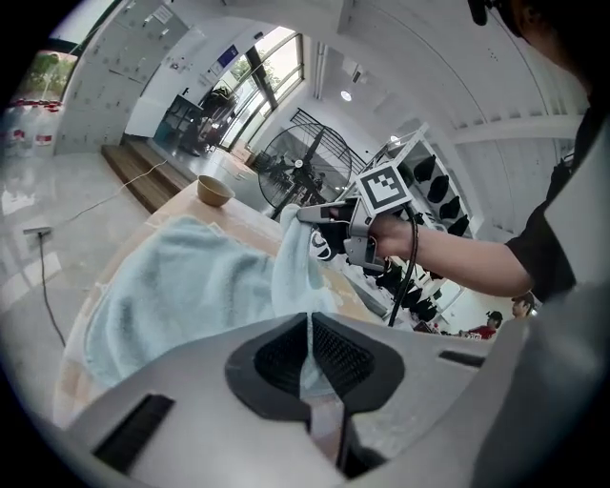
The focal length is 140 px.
Distance between the surface at (437, 285) and the surface at (292, 144) please
A. 23in
B. 109in
C. 65in
D. 38in
B.
Which would the camera see as farther away: the surface at (239, 175) or the surface at (292, 144)?
A. the surface at (292, 144)
B. the surface at (239, 175)
B.
For my depth test, please say which of the surface at (432, 235) and the surface at (437, 285) is the farther object.
A. the surface at (432, 235)
B. the surface at (437, 285)
B.
What is the depth value of the surface at (347, 311)?
A. 4in
B. 16in
C. 8in
D. 32in
B.
For this image, determine the depth of the surface at (259, 127).
A. 82in
B. 177in
B.
Tell me how far into the scene the surface at (436, 195) sits, measured from the camera.
A. 36in
B. 22in
A.
